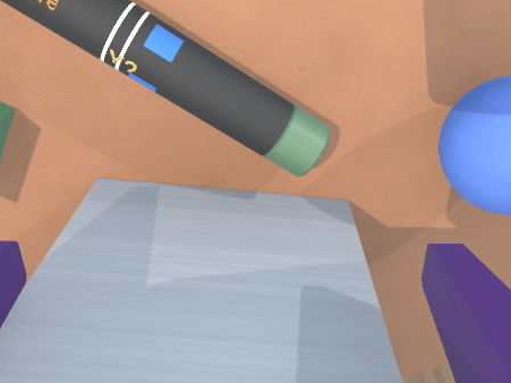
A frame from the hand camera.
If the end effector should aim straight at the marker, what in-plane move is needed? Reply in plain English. Slide 1.1 in to the left and 1.6 in up.
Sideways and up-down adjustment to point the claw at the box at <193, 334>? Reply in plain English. The move is 0.2 in to the left and 0.5 in down.
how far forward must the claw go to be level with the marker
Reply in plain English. About 1.8 in.
